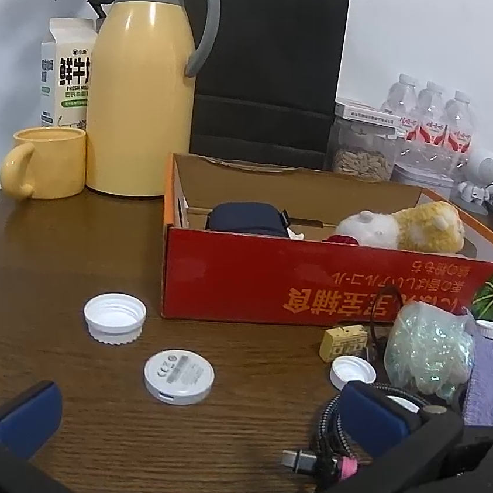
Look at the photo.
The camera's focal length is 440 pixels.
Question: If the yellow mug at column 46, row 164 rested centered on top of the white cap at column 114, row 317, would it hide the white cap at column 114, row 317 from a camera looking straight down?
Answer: Yes.

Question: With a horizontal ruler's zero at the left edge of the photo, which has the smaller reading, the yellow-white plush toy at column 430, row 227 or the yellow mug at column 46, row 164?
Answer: The yellow mug.

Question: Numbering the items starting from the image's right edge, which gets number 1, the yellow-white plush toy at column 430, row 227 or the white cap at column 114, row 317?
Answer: The yellow-white plush toy.

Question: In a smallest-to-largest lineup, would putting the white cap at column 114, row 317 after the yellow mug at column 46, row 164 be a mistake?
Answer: Yes.

